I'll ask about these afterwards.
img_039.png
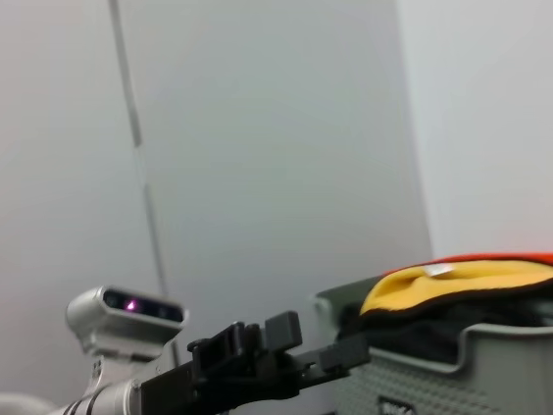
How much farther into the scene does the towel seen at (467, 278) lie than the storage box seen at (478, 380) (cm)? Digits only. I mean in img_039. 12.0
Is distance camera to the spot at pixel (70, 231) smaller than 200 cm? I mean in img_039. yep
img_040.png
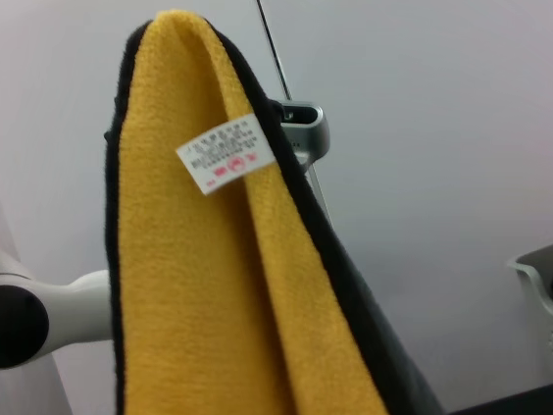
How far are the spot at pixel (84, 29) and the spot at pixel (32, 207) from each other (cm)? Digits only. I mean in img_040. 23.1
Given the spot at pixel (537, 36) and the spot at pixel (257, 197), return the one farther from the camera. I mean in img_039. spot at pixel (257, 197)
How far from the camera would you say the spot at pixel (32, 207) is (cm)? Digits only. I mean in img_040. 75.1
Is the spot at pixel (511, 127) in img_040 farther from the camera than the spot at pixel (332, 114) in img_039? nope
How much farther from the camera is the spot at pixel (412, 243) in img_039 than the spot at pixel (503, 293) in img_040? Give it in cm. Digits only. 15.2
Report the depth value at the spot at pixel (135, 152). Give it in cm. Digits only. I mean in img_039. 77.5
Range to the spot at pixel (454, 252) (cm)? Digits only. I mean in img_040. 72.4
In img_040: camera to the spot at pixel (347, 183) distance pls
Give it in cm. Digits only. 72.8
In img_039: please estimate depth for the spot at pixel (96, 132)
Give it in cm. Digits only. 76.4
